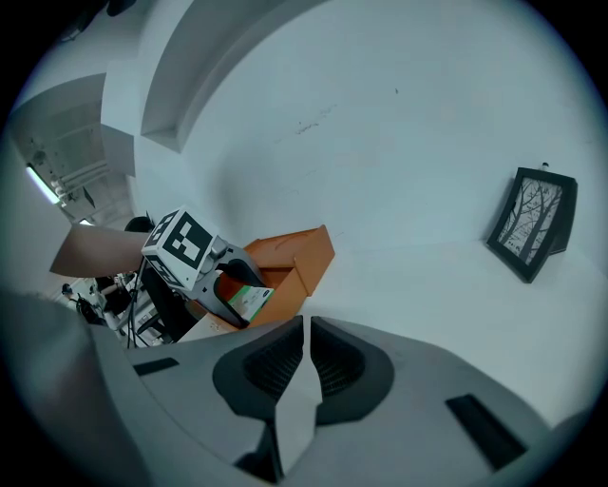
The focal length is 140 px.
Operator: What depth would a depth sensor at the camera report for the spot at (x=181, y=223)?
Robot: approx. 14.6 centimeters
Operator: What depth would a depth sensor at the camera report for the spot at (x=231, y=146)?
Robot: approx. 35.3 centimeters
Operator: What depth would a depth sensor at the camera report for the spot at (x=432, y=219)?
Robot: approx. 22.1 centimeters
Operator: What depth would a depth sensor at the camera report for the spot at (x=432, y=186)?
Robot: approx. 19.8 centimeters
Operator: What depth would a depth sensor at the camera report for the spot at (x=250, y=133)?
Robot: approx. 31.0 centimeters
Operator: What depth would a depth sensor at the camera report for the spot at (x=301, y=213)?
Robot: approx. 35.5 centimeters
